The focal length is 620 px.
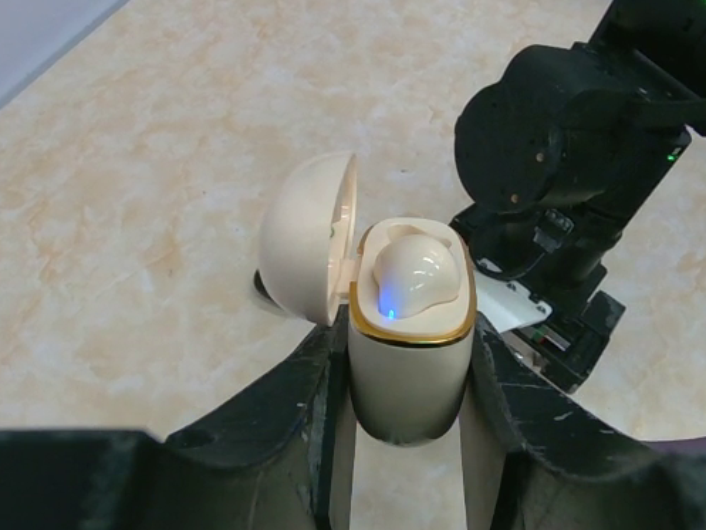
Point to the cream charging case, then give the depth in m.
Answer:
(408, 358), 0.100 m

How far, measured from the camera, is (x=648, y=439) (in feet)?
1.35

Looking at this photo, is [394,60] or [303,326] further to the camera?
[394,60]

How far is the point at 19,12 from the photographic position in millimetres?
653

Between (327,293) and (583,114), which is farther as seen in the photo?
(583,114)

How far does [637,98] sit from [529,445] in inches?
8.72

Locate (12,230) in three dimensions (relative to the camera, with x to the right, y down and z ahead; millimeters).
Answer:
(-286, -29, 541)

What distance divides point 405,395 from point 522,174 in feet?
0.57

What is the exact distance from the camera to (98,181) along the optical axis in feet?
1.88

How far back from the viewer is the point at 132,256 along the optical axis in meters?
0.52

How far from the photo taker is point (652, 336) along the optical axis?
458mm

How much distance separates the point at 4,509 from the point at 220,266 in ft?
1.60

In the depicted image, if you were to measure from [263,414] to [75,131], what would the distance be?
60.0cm

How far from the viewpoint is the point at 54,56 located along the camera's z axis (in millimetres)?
691

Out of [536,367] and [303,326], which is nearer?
[536,367]

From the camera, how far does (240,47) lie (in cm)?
68.0

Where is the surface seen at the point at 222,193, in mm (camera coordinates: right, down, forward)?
(-115, -64, 558)

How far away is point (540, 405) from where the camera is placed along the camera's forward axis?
8.7 centimetres
